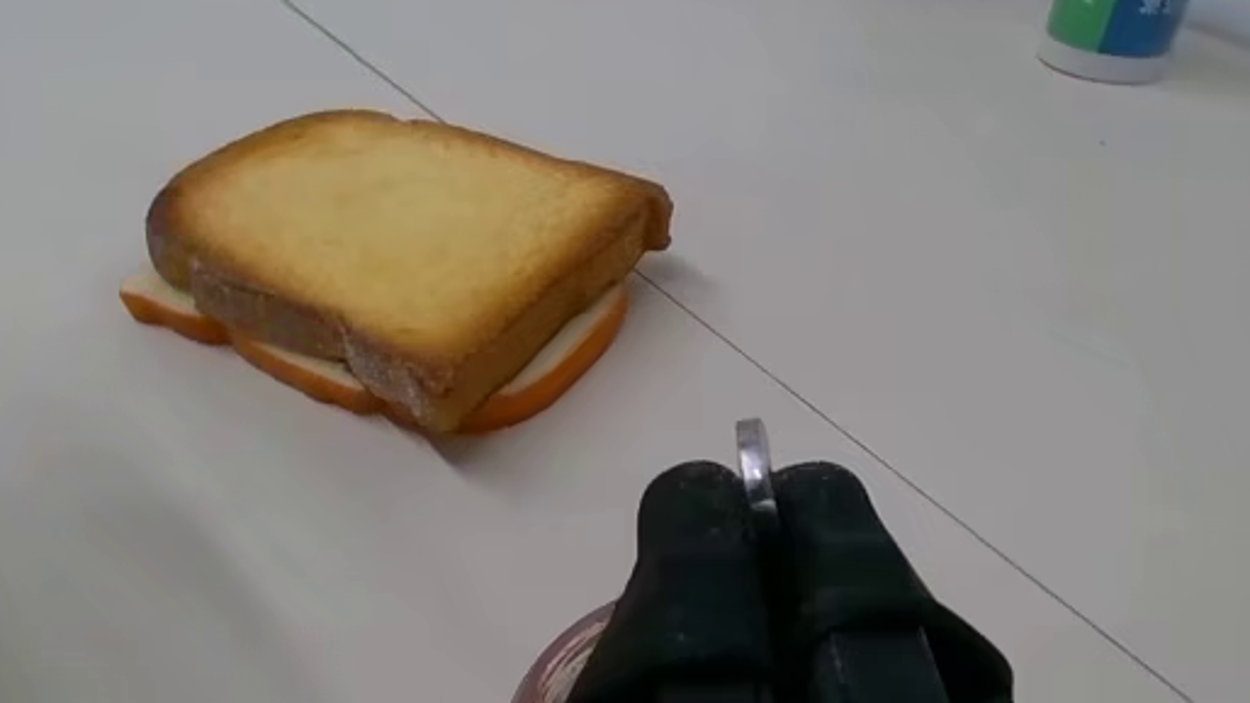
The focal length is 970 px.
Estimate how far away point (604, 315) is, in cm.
27.9
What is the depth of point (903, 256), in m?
0.332
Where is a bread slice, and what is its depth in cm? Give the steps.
Pixel: (417, 254)
Opposite edges: (157, 199), (574, 316)
Apparent span = √((574 - 157)² + (316 - 199)²) = 433 px
True span ≈ 12.6 cm
Depth = focal length × true span / apparent span = 970 × 12.6 / 433 = 28.2 cm
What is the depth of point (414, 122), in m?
0.319
